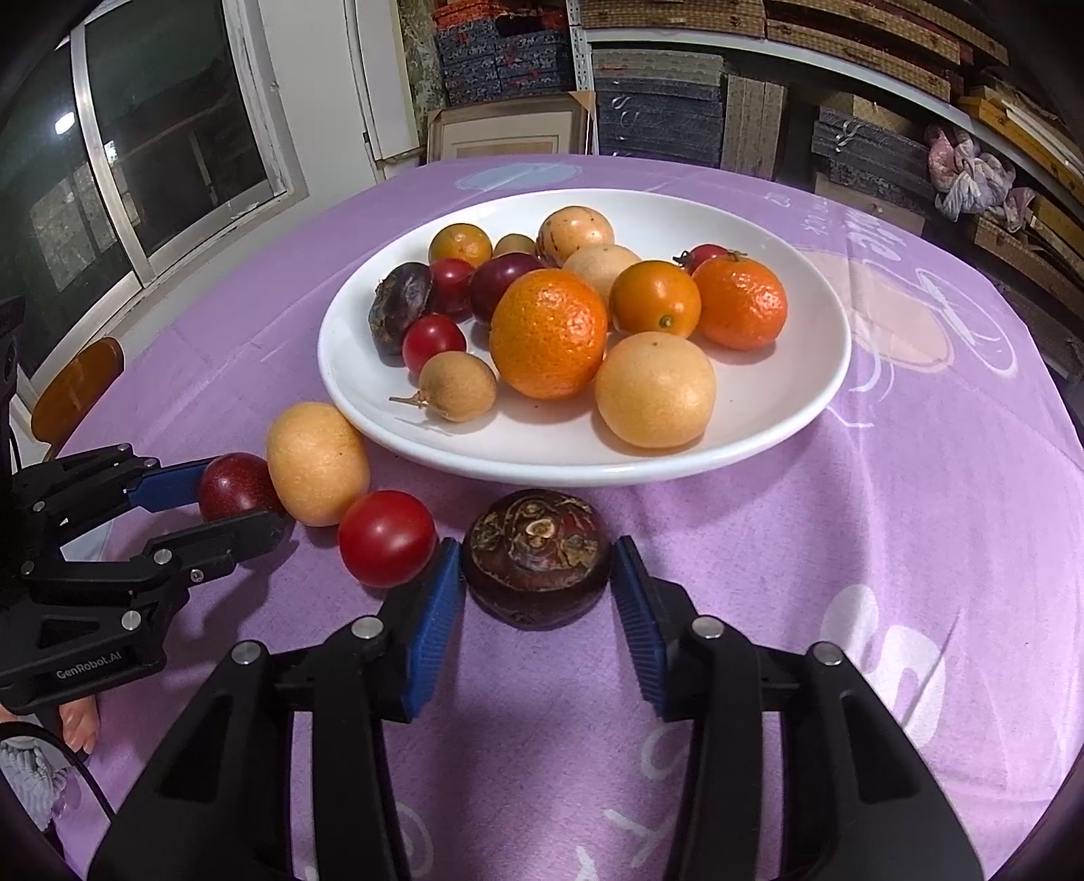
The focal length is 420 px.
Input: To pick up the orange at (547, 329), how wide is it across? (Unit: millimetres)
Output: 41 mm.
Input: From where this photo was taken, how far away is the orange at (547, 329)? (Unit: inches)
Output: 5.3 in.
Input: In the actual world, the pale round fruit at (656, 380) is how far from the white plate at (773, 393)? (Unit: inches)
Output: 2.3 in.
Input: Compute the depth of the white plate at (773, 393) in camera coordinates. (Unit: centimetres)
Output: 14.5 cm.
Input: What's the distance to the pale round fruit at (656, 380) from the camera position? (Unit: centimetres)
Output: 12.6 cm.
